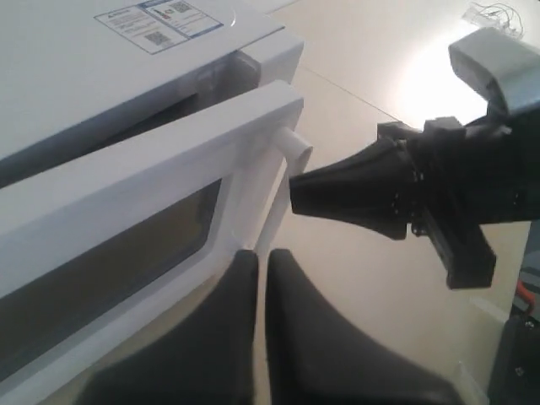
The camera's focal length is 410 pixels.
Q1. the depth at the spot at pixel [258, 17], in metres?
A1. The depth is 0.385 metres.

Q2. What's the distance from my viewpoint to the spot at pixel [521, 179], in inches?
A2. I'd say 9.0 inches.

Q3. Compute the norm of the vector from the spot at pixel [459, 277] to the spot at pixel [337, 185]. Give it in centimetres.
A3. roughly 8.6 centimetres

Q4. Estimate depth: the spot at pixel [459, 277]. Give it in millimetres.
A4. Estimated at 235 millimetres.

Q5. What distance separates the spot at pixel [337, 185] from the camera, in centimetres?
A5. 25.8 centimetres or so.

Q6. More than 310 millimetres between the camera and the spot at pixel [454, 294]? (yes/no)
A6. yes

